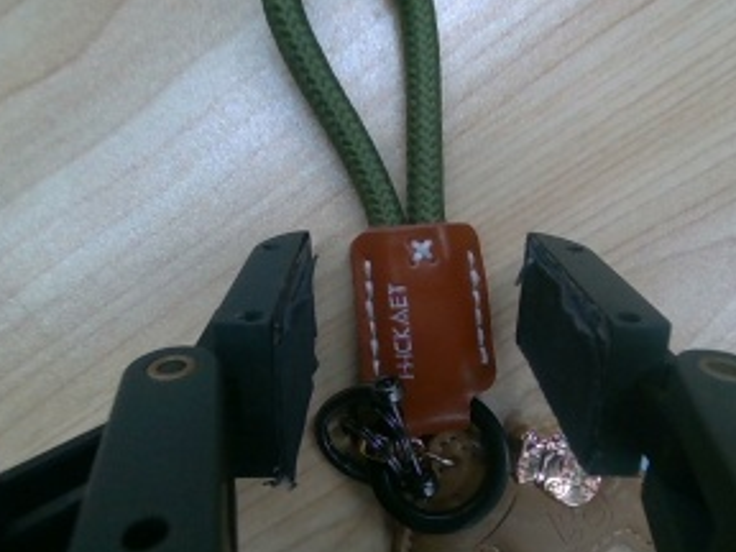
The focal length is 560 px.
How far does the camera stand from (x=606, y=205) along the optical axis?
0.380 ft

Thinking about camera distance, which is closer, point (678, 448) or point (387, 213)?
point (678, 448)

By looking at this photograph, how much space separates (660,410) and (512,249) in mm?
52

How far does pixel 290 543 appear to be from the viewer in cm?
11.4

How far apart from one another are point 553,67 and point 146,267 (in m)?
0.092

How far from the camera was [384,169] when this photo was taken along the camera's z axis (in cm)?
10.9

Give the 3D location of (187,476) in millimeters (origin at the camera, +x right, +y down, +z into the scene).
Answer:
(-18, 20, 55)

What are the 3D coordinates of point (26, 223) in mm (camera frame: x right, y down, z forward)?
(-67, -10, 110)

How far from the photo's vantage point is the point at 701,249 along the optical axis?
117 mm

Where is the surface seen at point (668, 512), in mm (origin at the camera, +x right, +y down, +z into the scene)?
(37, 29, 65)

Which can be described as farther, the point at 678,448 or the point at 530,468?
the point at 530,468

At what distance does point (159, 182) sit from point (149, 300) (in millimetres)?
23

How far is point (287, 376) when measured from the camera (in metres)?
0.080

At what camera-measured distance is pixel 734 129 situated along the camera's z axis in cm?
11.7

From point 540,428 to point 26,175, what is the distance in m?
0.115

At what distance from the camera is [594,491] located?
111 millimetres

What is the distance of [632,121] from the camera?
0.380 ft

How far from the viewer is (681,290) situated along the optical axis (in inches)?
4.60

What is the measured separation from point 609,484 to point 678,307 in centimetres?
4.0

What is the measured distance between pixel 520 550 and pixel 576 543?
12mm
